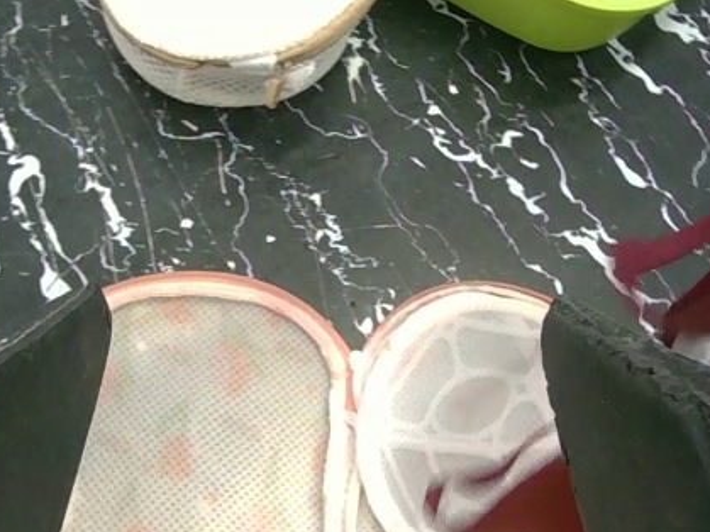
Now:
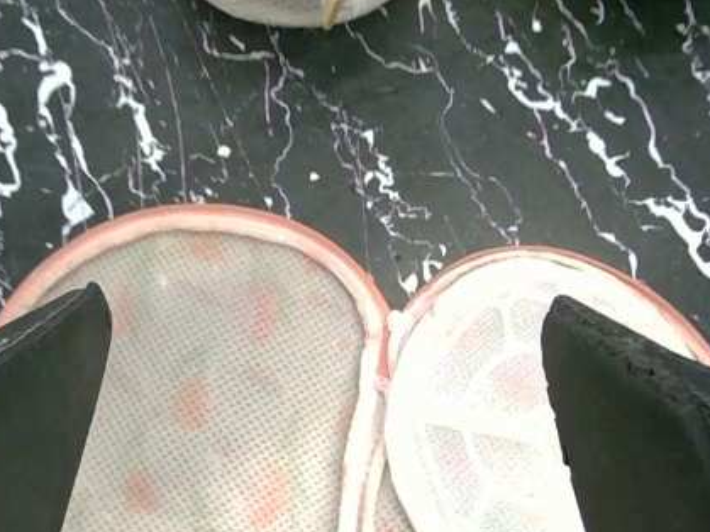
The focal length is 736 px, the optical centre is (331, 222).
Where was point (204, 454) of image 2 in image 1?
[194, 502]
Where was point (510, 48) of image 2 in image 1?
[432, 110]
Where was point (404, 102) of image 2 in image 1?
[344, 165]
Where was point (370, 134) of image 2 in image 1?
[317, 197]
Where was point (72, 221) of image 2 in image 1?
[50, 299]
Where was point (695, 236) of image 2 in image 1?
[609, 260]
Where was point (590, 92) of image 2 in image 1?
[505, 143]
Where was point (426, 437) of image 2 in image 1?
[394, 461]
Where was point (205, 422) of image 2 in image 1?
[193, 472]
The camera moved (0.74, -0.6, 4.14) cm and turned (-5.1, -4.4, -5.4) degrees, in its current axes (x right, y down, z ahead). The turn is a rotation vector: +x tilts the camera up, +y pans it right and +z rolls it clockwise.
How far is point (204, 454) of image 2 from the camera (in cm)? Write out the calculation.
In image 1: (194, 502)
Lens distortion: small
Corrected for the turn = (194, 502) rotated by (5.1, 4.4, 5.4) degrees = (233, 416)
Disparity in y = 416 - 454 = -38 px
Pixels from centre = 416 - 222 = 194 px
Depth = (focal length * move down - pixels from centre * move ahead) / disparity = (736 * (-0.6) - 194 * 4.14) / (-38) = (-441.6 - 803.16) / (-38) = -1244.76 / (-38) = 32.8 cm
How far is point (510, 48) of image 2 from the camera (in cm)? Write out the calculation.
In image 1: (432, 110)
Lens distortion: small
Corrected for the turn = (432, 110) rotated by (5.1, 4.4, 5.4) degrees = (506, 53)
Disparity in y = 53 - 48 = 5 px, too small to triangulate
Depth by eye ~ 40.5 cm
